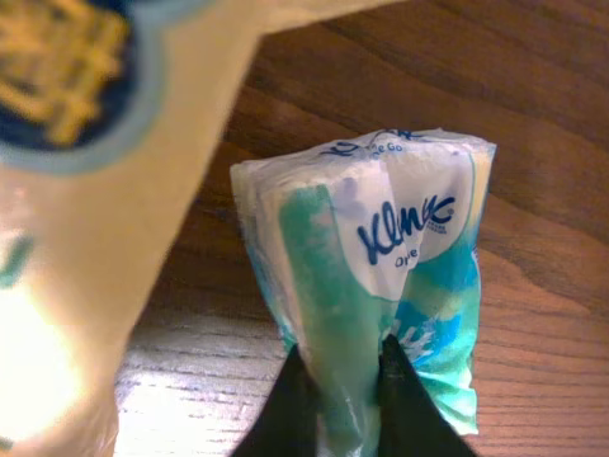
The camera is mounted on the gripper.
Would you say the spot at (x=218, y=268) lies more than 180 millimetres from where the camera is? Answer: No
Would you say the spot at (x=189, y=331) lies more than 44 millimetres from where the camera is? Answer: Yes
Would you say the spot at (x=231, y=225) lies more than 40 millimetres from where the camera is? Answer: Yes
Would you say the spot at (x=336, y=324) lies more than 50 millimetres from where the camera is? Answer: Yes
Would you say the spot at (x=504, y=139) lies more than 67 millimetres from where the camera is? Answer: Yes
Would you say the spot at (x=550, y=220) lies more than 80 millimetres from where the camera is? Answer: Yes
